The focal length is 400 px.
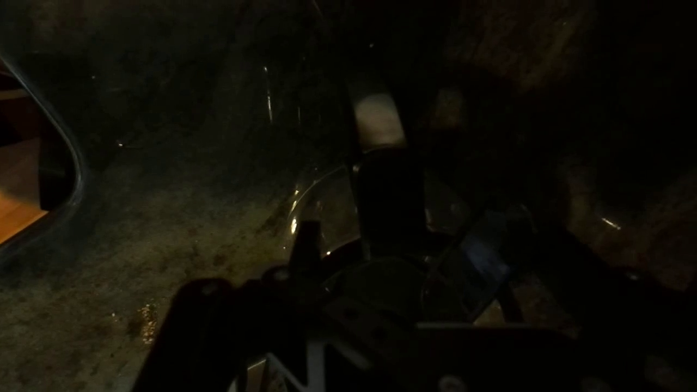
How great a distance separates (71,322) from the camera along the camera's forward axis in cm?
36.6

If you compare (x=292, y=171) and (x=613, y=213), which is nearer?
(x=292, y=171)

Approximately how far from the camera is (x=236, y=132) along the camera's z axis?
31.9 cm

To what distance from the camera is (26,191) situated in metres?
1.196

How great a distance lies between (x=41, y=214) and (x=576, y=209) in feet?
4.650

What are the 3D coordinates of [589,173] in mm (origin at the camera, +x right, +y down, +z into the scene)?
(208, -21, 349)

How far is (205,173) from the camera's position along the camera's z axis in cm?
32.9

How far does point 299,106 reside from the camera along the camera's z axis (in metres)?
0.316

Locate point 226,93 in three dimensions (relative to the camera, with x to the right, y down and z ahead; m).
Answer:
(-0.096, -0.081, 0.309)

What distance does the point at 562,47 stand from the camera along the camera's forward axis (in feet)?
1.028

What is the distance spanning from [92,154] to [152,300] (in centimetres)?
13.8

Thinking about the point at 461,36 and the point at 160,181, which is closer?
the point at 461,36

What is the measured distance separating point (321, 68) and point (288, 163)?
0.262 ft

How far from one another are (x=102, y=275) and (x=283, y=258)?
16.0 cm

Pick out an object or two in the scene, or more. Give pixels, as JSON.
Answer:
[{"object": "black lid", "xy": [375, 277]}]

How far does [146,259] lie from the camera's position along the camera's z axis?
1.148 feet

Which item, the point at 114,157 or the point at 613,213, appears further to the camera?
the point at 613,213

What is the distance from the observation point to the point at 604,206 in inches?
14.17
